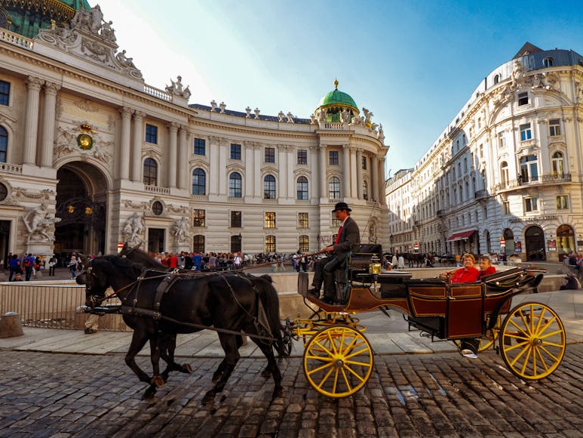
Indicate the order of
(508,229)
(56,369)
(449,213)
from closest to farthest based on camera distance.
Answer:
(56,369) < (508,229) < (449,213)

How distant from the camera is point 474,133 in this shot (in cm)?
4221

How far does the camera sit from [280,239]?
39.2 meters

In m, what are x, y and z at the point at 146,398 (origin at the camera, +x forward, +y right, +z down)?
(4.75, -1.82, 2.28)

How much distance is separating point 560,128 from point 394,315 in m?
34.6

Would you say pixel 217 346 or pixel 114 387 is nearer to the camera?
pixel 114 387

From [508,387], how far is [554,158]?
38.2 meters

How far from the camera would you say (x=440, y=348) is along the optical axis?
21.9 feet

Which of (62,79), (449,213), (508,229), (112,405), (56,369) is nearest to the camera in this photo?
(112,405)

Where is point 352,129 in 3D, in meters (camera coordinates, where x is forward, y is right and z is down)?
(40.44, 7.33, -10.55)

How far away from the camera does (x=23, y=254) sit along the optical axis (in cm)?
2465

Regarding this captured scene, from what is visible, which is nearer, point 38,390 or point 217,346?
point 38,390

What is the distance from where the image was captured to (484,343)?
6.71m

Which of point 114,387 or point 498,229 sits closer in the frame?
point 114,387

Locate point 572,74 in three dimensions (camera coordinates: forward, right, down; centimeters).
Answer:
(3422, 2990, -1532)

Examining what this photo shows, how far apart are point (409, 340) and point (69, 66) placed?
31.9 m

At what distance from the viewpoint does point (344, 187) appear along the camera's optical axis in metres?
40.0

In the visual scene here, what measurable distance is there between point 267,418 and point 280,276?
1097 centimetres

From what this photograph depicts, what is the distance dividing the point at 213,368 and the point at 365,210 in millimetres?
35613

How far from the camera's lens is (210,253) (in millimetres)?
32883

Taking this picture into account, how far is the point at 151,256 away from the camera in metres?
6.10

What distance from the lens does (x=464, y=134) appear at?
1810 inches

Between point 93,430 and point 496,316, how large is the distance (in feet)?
18.1
